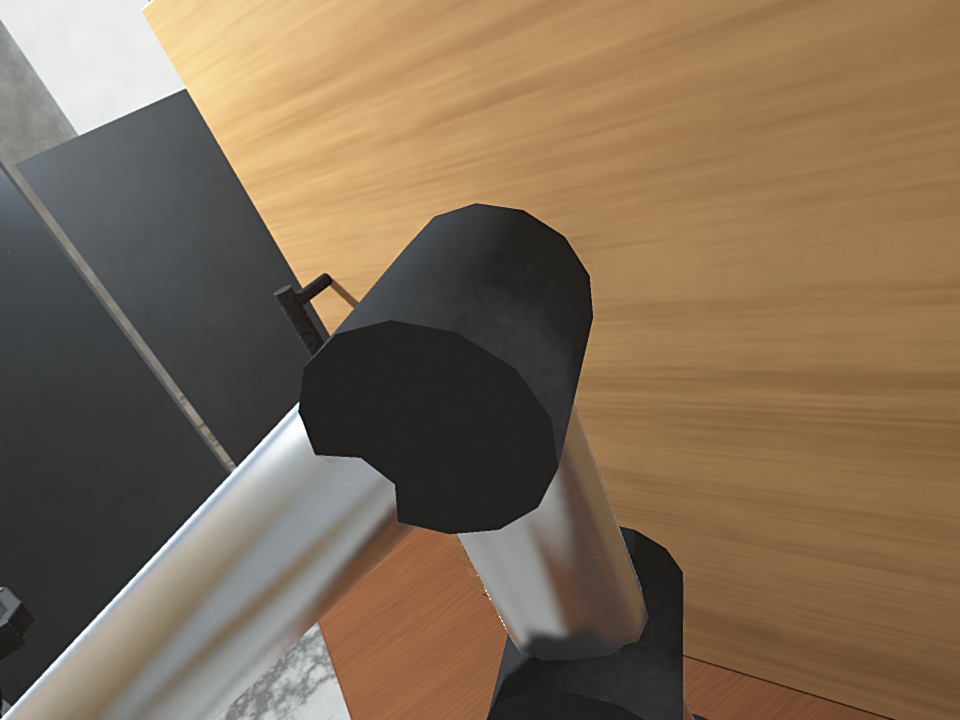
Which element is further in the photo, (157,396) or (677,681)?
(157,396)

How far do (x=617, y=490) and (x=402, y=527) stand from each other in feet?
0.605

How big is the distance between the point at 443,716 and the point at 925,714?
287mm

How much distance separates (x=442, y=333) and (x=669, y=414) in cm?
17.9

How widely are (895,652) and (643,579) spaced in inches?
5.92

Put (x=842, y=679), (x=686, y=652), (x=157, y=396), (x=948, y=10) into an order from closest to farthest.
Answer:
(x=948, y=10) → (x=842, y=679) → (x=686, y=652) → (x=157, y=396)

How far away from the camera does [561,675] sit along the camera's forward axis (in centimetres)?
22.9

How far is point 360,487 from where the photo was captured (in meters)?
0.186

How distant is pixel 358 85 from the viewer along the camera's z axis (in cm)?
28.5

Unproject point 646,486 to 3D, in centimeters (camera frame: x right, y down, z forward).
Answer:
(8.7, 6.6, 33.9)

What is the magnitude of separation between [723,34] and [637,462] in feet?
0.665

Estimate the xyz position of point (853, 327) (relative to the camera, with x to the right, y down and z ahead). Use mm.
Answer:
(131, -11, 228)

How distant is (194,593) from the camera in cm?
19.9

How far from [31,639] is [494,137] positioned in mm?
1589

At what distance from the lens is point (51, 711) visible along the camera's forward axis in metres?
0.215

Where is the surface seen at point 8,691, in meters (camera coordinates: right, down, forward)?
(-0.987, 0.694, 1.363)

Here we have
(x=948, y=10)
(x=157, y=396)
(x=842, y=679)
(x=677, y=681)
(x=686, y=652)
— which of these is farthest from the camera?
(x=157, y=396)

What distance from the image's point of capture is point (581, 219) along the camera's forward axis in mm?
263

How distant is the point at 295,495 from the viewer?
19.0cm

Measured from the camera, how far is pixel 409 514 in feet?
0.630

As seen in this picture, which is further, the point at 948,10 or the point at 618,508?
the point at 618,508

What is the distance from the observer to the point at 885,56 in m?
0.178
